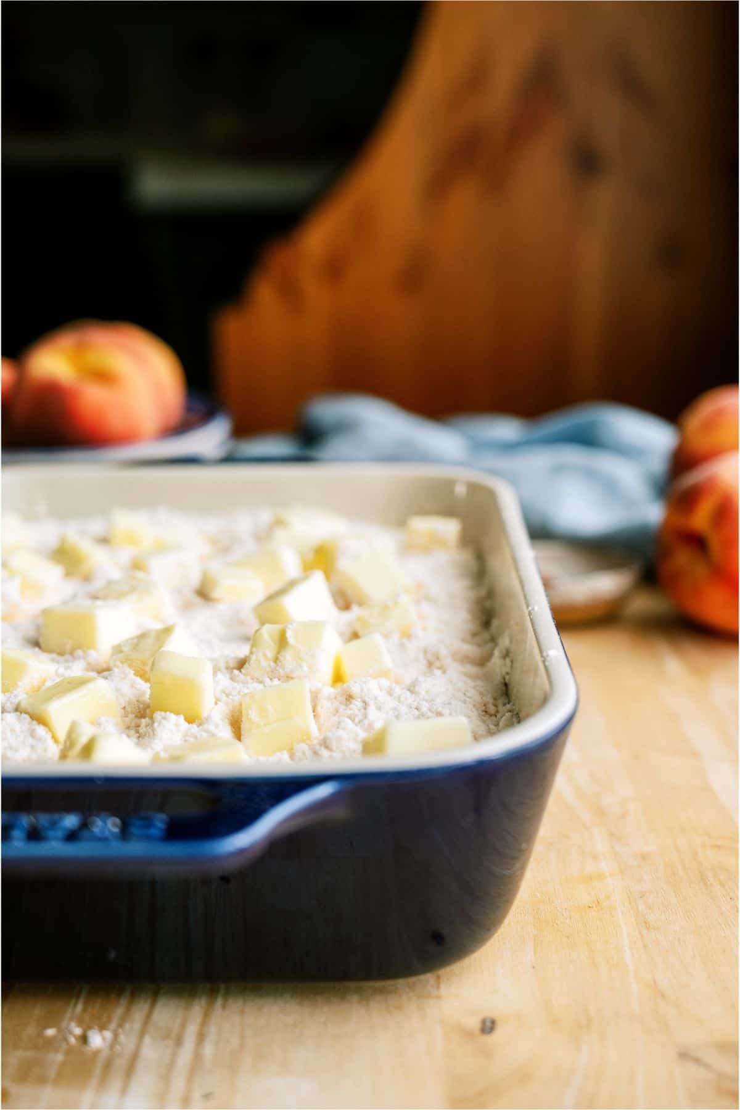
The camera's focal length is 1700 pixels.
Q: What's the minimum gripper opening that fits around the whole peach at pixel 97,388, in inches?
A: 3 inches wide.
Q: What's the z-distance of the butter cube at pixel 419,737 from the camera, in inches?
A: Maybe 19 inches.
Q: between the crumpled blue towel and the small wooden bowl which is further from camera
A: The farther one is the crumpled blue towel.
